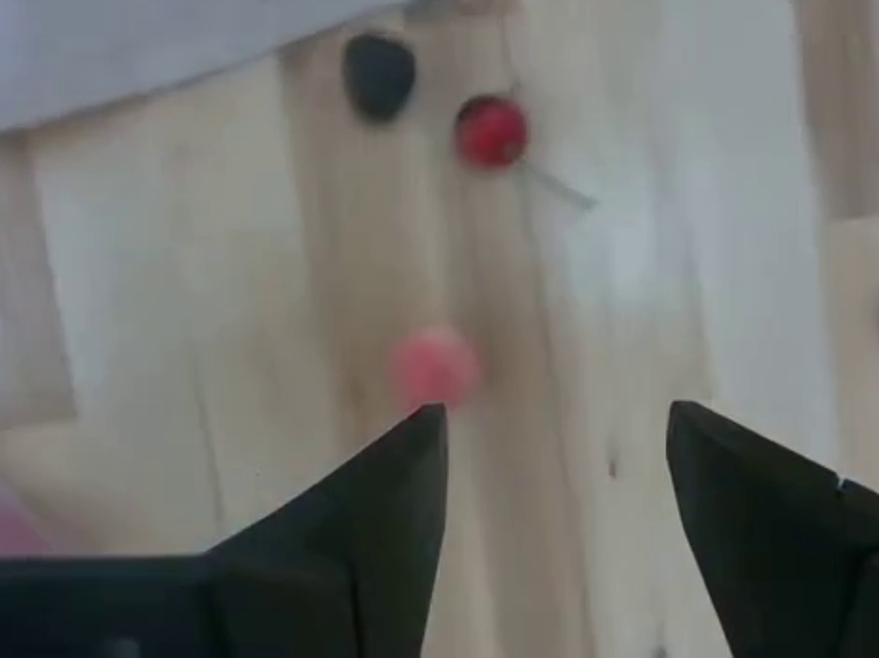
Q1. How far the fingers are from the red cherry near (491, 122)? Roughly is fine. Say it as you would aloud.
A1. twelve centimetres

